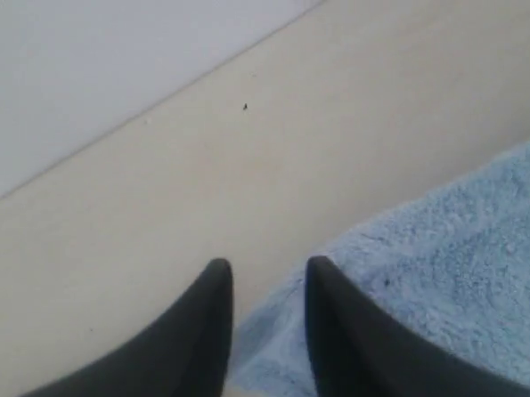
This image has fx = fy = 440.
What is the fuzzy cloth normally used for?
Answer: Drying or wiping things
Is the towel at column 448, row 268 beyond where the jaws end up after a 6.5 centimetres advance along their pointing direction? Reply YES or NO.
Answer: YES.
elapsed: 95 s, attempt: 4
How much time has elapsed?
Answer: 95 seconds
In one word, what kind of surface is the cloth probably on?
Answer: Table
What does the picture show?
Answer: Two dark gripper fingers are over a light blue, fuzzy cloth lying on a plain beige surface.
How far to the left or right of where the gripper is pointing is the towel at column 448, row 268? (in centimeters) Count right as positive.
Answer: 9.9
